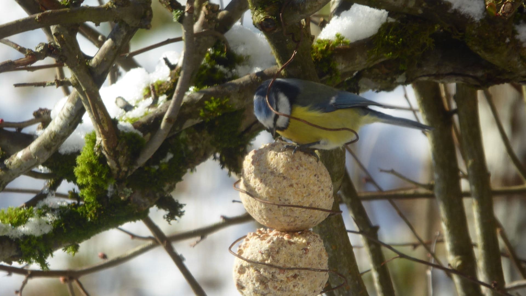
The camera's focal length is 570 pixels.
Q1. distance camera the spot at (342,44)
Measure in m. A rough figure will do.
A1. 0.41m.

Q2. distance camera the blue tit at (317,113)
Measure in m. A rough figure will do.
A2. 0.37m.

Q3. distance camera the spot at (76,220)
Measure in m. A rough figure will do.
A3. 0.39m.

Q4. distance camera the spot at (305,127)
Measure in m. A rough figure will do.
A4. 0.36m.

